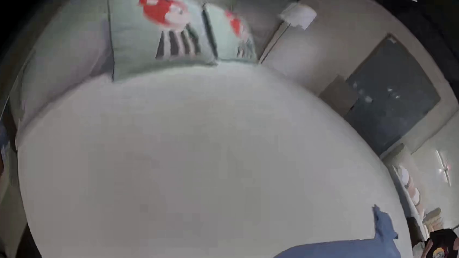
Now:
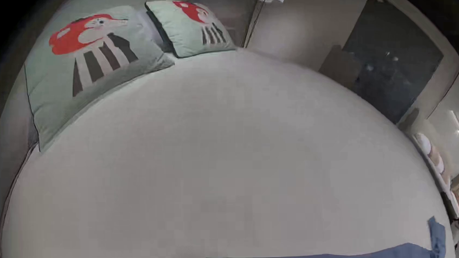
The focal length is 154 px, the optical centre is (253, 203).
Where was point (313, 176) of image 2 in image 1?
[297, 143]
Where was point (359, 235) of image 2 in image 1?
[318, 171]
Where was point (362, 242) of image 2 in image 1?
[320, 175]
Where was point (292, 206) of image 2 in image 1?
[286, 147]
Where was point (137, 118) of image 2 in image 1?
[210, 90]
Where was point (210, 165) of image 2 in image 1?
[254, 123]
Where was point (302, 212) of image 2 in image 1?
[290, 151]
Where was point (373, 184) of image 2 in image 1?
[331, 161]
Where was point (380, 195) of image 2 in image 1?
[335, 167]
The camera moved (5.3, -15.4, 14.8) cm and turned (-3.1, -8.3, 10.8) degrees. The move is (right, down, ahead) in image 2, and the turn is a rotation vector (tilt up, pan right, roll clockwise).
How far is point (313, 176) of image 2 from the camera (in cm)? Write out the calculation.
Match in image 1: (297, 143)
Lens distortion: too large to triangulate
Depth by eye ~ 16.8 cm
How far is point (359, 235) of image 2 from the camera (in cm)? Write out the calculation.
Match in image 1: (318, 171)
Lens distortion: too large to triangulate
Depth by eye ~ 14.5 cm
